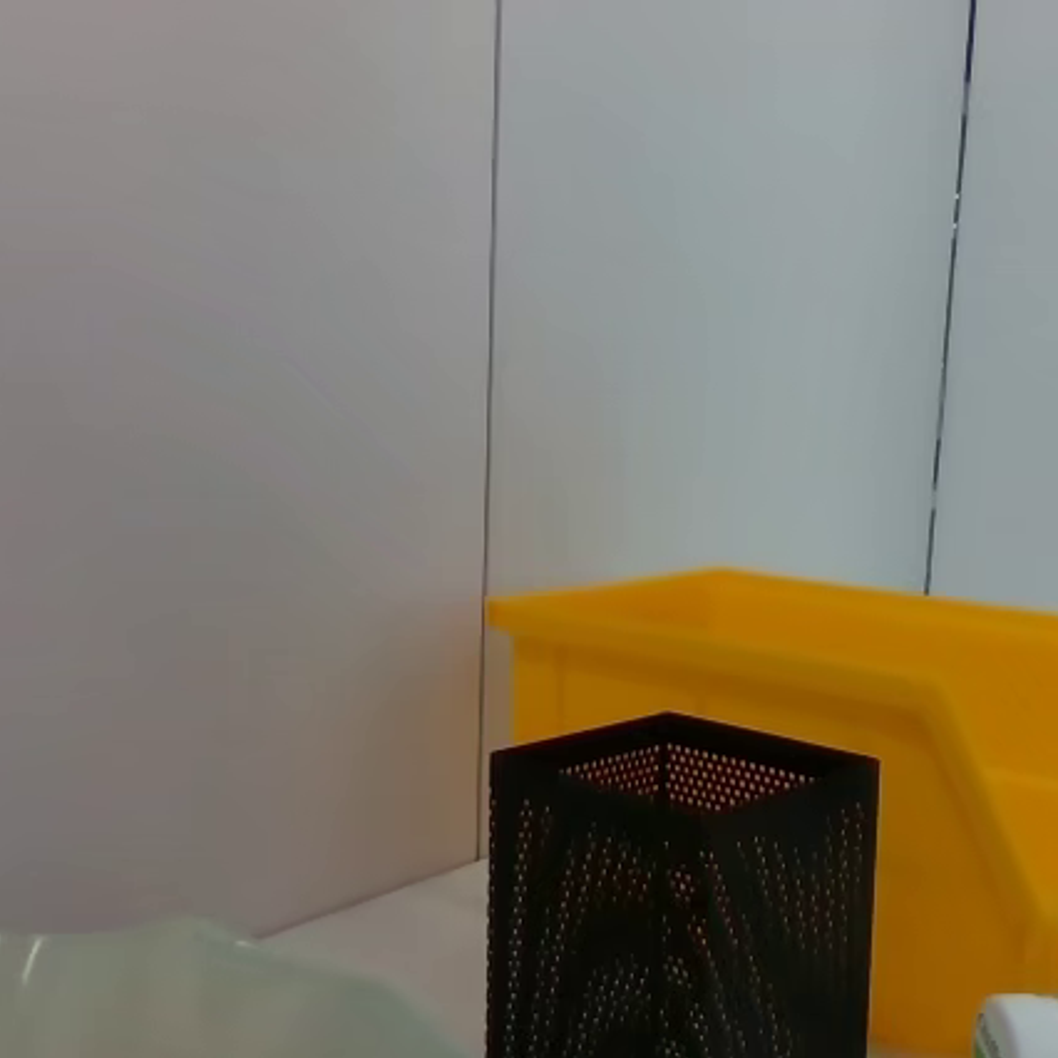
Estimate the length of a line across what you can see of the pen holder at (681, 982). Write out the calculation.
Real span ≈ 9.6 cm
Opposite edges: (486, 950), (871, 956)
Span in the image = √((871 - 486)² + (956 - 950)²) = 385 px
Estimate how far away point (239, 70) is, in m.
0.482
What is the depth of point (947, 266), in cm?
88.0
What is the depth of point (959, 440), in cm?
89.3
